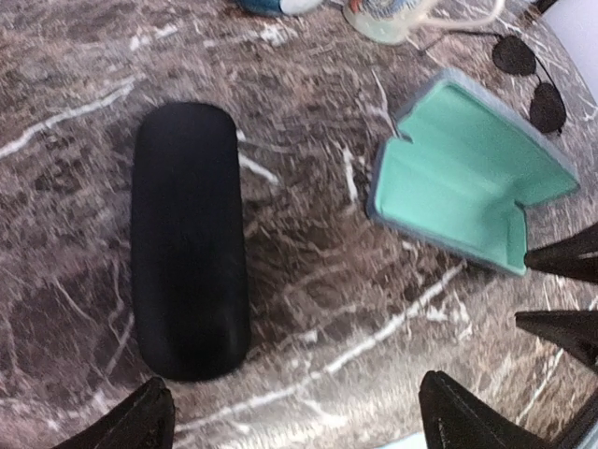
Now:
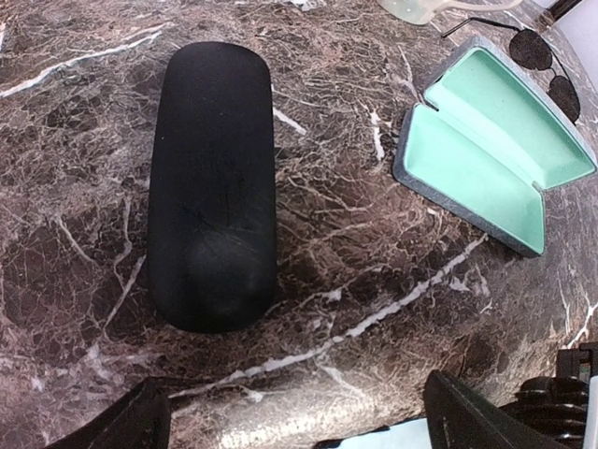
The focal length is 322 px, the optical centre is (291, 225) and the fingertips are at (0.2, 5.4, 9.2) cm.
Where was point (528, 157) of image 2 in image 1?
[508, 177]
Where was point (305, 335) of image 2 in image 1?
[284, 374]
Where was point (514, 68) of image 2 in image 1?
[486, 97]
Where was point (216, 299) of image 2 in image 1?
[197, 354]
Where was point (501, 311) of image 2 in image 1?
[481, 334]
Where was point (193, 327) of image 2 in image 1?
[180, 378]
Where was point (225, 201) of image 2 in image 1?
[197, 270]
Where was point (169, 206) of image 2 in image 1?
[148, 276]
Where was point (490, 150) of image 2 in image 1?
[467, 175]
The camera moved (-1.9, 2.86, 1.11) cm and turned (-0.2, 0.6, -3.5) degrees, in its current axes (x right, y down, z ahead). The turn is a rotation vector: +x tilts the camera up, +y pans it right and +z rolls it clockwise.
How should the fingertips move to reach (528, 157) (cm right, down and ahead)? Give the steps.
Same point in image 1: (508, 177)
Lens distortion: too large to triangulate
Depth by eye: about 22.4 cm
Right of the camera: about 20.8 cm
Down from the camera: about -6.0 cm
From the fingertips = (right, down, depth) - fingertips = (20.8, -6.0, 22.4) - (0.2, 5.4, 9.2) = (20.6, -11.4, 13.2) cm
Would closing now pinch that exact spot? no
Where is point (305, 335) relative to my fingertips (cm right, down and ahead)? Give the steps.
Same point in image 1: (284, 374)
Lens distortion: too large to triangulate
Depth by eye: about 16.9 cm
Right of the camera: about 0.8 cm
Down from the camera: about 6.0 cm
From the fingertips = (right, down, depth) - fingertips = (0.8, 6.0, 16.9) - (0.2, 5.4, 9.2) = (0.6, 0.6, 7.7) cm
Would closing now pinch that exact spot? no
